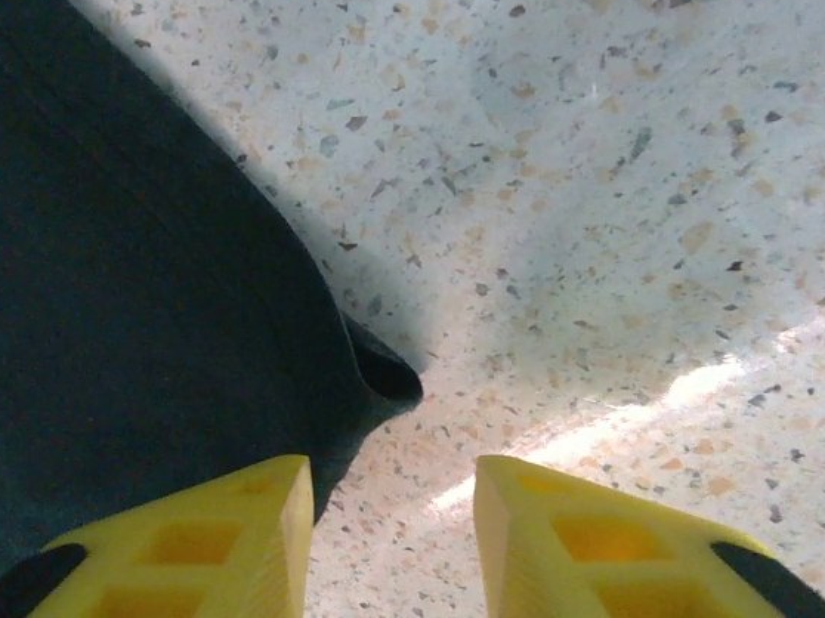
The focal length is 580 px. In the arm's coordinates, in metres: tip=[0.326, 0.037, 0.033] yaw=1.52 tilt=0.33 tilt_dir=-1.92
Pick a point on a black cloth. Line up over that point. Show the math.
Black cloth: at (130, 336)
Spot straight below the gripper: (429, 403)
Gap right in the picture ≈ -0.064 m
Gap up in the picture ≈ 0.008 m
Picture right, in the arm's axes = (cos(yaw), sin(yaw)) = (cos(1.52), sin(1.52)) = (0.051, 0.999)
Picture up, in the arm's axes = (-sin(yaw), cos(yaw)) = (-0.999, 0.051)
Move = gap right × picture right + gap up × picture up = -0.064 × (0.051, 0.999) + 0.008 × (-0.999, 0.051) = (-0.011, -0.064) m
Goal = tip + move = (0.326, 0.037) + (-0.011, -0.064) = (0.315, -0.027) m
Distance to move = √((-0.011)² + (-0.064)²) = 0.065 m
Lined up to begin with (within 0.02 m)? 0.065 ≥ 0.02, so no
